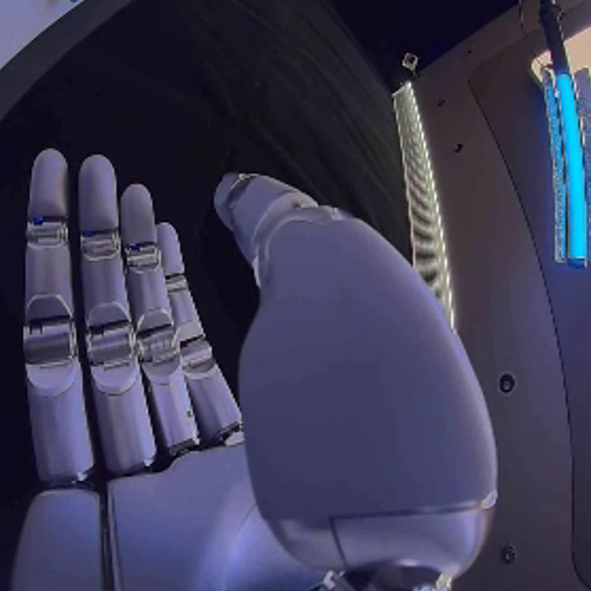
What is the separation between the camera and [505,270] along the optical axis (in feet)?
5.09

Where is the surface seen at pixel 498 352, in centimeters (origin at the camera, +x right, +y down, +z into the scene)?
(121.3, 27.9, 147.0)

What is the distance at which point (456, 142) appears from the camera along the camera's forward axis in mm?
2026

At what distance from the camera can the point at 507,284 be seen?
152.2cm

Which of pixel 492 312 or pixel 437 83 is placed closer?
pixel 492 312

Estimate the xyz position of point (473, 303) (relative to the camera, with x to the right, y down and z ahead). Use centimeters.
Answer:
(115.4, 5.4, 167.2)

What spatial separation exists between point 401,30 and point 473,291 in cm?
204.2

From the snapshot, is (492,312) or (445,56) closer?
(492,312)

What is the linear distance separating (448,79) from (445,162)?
78.6 cm

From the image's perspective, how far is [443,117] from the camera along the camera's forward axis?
217.5 centimetres

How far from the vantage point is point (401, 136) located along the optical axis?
8.209 feet

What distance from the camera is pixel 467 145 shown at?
1943 mm

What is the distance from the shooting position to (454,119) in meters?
2.08

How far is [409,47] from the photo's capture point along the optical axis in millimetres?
2313

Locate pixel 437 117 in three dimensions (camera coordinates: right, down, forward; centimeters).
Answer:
(132.1, -125.1, 223.5)

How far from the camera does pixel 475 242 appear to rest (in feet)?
5.74

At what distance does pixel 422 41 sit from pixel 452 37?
1.036ft

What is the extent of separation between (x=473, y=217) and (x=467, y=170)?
0.34 m

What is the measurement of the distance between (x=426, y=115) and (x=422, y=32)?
0.69 m

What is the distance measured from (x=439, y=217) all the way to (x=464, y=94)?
98.2 cm
